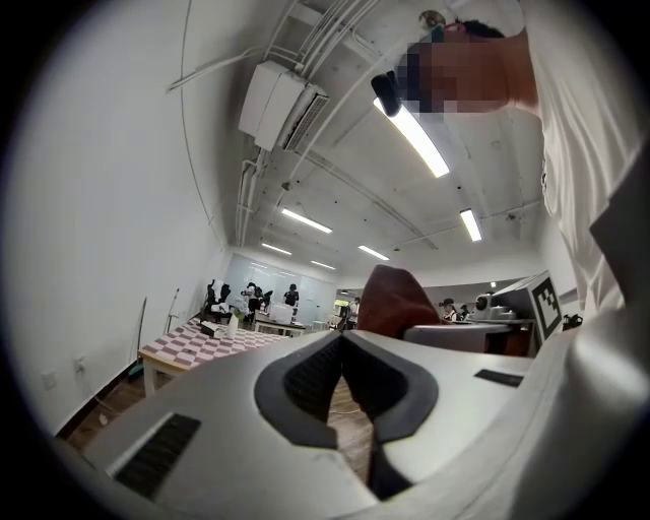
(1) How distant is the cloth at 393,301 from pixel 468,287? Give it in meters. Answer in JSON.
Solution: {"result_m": 5.545}
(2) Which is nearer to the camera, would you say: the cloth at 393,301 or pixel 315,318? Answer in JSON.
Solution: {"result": "cloth at 393,301"}
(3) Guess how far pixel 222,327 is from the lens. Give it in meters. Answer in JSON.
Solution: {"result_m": 1.173}
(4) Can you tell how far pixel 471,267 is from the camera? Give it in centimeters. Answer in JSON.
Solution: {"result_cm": 372.7}
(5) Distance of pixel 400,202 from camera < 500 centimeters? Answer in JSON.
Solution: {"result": true}
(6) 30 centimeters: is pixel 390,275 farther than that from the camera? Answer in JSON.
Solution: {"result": false}
